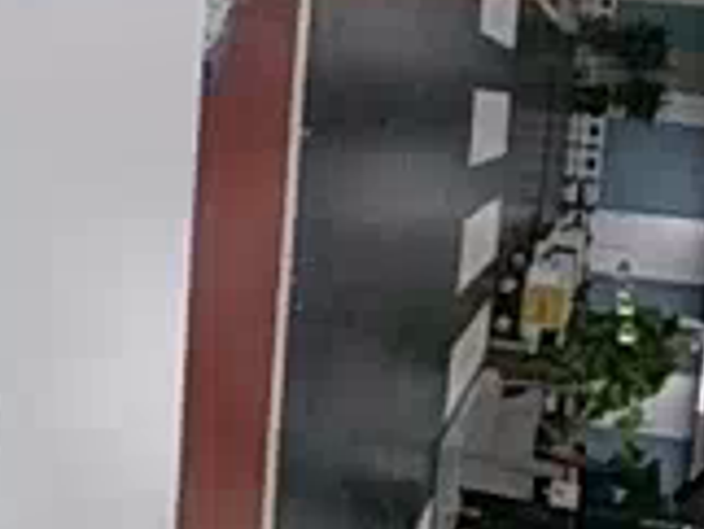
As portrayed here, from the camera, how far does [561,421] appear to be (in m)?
9.675

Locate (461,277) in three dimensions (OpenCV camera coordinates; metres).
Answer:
(0.780, 0.084, 6.809)

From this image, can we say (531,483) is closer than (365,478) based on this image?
No

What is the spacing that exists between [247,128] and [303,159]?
1.757 ft

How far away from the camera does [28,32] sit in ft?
1.306

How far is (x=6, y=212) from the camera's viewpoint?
0.402m

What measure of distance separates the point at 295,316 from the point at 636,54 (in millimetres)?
8515

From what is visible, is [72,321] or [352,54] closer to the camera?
[72,321]

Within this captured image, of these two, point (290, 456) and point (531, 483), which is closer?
point (290, 456)

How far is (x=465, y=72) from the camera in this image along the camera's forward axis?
6037mm

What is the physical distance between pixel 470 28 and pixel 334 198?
9.106 feet

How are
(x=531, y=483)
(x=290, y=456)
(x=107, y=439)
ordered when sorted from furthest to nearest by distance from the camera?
(x=531, y=483)
(x=290, y=456)
(x=107, y=439)

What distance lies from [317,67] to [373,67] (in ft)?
2.463

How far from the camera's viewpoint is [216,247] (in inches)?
103.26

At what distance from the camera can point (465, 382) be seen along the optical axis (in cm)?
743.4

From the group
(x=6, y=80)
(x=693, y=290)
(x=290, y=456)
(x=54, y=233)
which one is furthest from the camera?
(x=693, y=290)

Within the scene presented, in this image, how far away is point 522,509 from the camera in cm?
706.7

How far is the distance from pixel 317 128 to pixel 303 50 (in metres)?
0.335

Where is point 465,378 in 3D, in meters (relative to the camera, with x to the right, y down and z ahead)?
(0.877, 0.864, 7.419)

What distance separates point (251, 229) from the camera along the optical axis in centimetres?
286.3

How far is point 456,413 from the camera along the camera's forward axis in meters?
7.060

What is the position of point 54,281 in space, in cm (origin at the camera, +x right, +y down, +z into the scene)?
(-13.9, 0.8, 44.6)

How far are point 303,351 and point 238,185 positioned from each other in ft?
3.173
